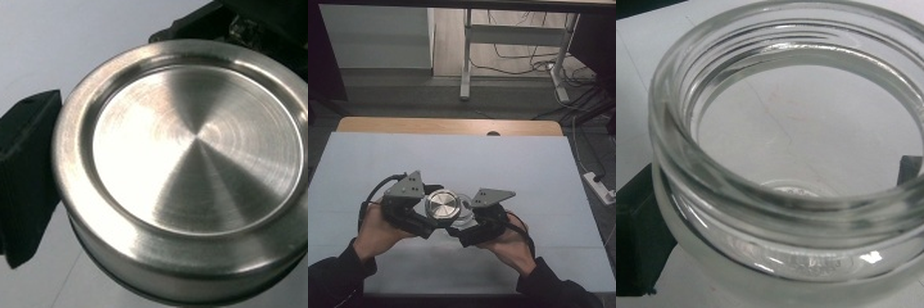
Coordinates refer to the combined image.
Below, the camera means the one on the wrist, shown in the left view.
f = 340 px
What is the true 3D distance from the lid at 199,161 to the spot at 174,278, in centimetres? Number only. 2.8
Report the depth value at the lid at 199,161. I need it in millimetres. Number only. 82
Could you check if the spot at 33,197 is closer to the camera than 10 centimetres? Yes.
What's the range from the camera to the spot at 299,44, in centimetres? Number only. 14.8
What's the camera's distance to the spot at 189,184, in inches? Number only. 3.1
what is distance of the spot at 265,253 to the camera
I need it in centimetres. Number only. 6.9
